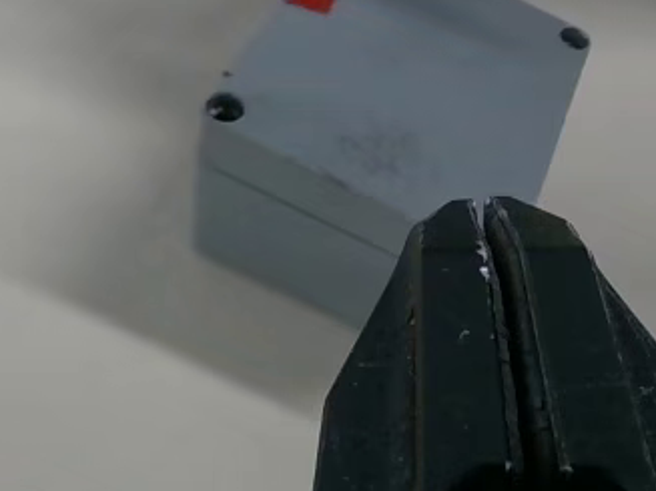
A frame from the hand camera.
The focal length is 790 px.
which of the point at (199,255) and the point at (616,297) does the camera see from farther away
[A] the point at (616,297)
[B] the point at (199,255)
B
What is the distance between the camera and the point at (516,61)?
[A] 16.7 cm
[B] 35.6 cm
A
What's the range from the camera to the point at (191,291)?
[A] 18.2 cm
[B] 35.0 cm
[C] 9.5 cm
A
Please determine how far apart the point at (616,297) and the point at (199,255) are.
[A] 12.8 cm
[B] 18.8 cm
A
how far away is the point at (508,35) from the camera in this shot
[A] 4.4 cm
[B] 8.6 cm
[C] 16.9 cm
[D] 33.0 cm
C
